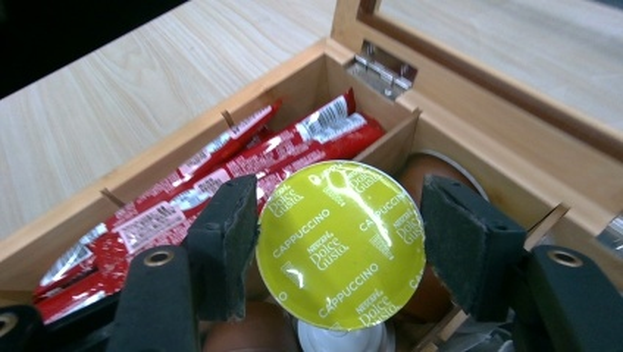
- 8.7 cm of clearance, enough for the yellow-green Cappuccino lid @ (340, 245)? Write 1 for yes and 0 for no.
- 1
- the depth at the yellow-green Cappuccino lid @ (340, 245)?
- Approximately 8.3 cm
